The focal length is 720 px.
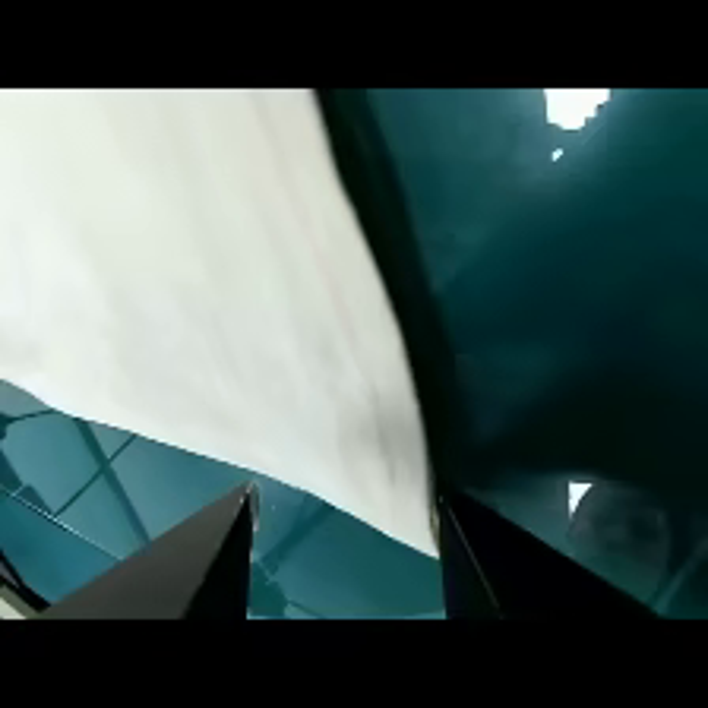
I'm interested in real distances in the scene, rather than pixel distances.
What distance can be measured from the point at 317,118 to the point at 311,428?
8.4 cm

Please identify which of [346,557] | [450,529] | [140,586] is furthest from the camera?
[346,557]

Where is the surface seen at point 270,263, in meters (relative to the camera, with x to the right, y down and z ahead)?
(-0.008, -0.029, 0.161)

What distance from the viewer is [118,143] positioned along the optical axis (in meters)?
0.16

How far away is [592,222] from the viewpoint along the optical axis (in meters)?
0.12

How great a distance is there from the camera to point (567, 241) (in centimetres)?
12.1

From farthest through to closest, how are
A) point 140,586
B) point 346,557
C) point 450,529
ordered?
1. point 346,557
2. point 450,529
3. point 140,586

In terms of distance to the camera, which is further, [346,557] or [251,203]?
[346,557]

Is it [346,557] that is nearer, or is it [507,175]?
[507,175]

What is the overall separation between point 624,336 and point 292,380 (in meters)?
0.08

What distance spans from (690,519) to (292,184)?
0.10 metres

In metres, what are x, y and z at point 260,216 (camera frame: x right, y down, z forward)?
(-0.010, -0.038, 0.154)

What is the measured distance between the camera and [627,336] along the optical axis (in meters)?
0.12

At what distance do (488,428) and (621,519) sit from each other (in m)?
0.03

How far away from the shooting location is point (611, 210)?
114 millimetres

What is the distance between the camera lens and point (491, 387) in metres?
0.15

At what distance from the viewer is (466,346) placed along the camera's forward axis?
14.6 centimetres

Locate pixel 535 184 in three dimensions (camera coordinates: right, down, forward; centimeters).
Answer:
(3.7, -3.4, 11.8)

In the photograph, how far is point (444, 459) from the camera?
6.72 inches

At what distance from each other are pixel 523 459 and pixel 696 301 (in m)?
0.05

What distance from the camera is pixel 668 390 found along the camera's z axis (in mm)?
127

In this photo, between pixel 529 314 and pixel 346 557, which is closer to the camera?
pixel 529 314

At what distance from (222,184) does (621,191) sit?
3.14 inches
